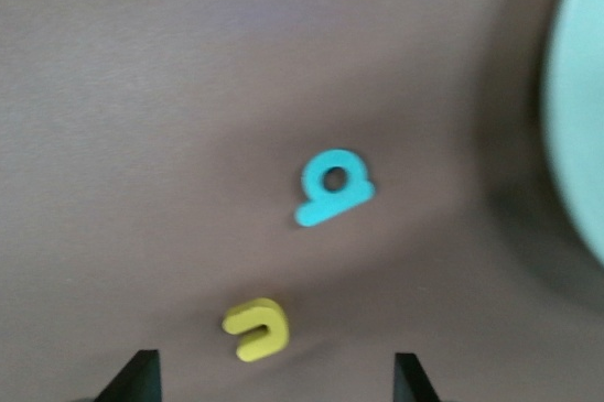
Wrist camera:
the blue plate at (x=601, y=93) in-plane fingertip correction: right by 12.5 centimetres / up by 10.5 centimetres
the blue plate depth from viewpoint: 16.5 centimetres
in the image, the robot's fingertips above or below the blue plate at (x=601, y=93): below
